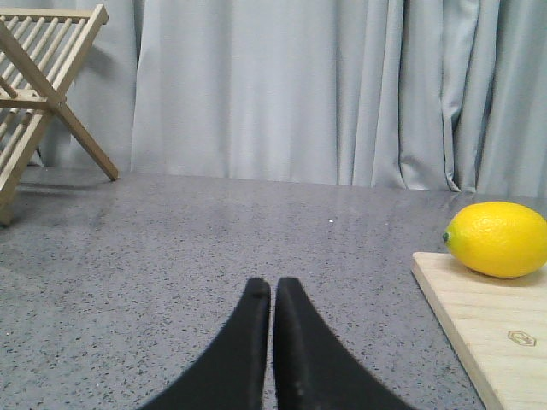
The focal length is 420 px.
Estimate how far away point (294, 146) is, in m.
0.739
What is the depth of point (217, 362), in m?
0.074
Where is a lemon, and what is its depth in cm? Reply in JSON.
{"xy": [498, 238], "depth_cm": 34.1}
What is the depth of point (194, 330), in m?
0.309
